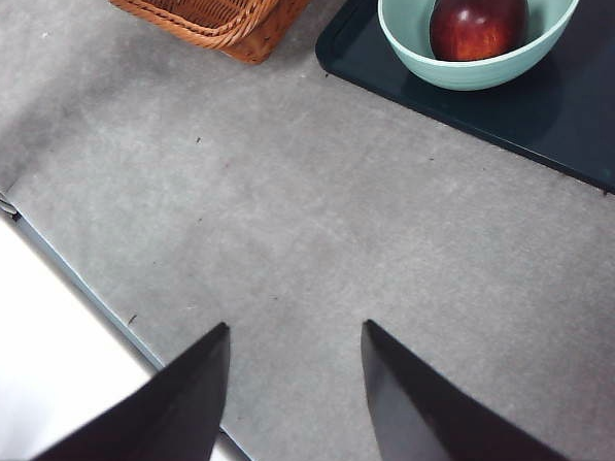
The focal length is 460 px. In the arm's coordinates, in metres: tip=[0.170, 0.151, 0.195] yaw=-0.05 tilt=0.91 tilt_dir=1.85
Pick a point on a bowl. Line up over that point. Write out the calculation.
Bowl: pixel (471, 71)
Where the gripper would land: (408, 407)
Offset right in the image ≈ 0.065 m
Offset up in the image ≈ 0.175 m
Image right, in the arm's axes = (cos(yaw), sin(yaw)) = (cos(-0.05), sin(-0.05)) = (0.999, -0.050)
Image up, in the arm's axes = (-sin(yaw), cos(yaw)) = (0.050, 0.999)
Move = offset right × image right + offset up × image up = 0.065 × (0.999, -0.050) + 0.175 × (0.050, 0.999) = (0.074, 0.172) m
New position = tip + move = (0.170, 0.151) + (0.074, 0.172) = (0.244, 0.323) m
Distance to move = √(0.074² + 0.172²) = 0.187 m
Lined up before the move (within 0.02 m)? 0.187 ≥ 0.02, so no
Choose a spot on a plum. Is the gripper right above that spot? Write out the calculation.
Plum: pixel (477, 18)
Where the gripper would land: (408, 407)
Offset right in the image ≈ 0.074 m
Offset up in the image ≈ 0.212 m
Image right, in the arm's axes = (cos(yaw), sin(yaw)) = (cos(-0.05), sin(-0.05)) = (0.999, -0.050)
Image up, in the arm's axes = (-sin(yaw), cos(yaw)) = (0.050, 0.999)
Move = offset right × image right + offset up × image up = 0.074 × (0.999, -0.050) + 0.212 × (0.050, 0.999) = (0.085, 0.208) m
New position = tip + move = (0.170, 0.151) + (0.085, 0.208) = (0.255, 0.359) m
Distance to move = √(0.085² + 0.208²) = 0.225 m
Lined up (within 0.02 m)? 0.225 ≥ 0.02, so no
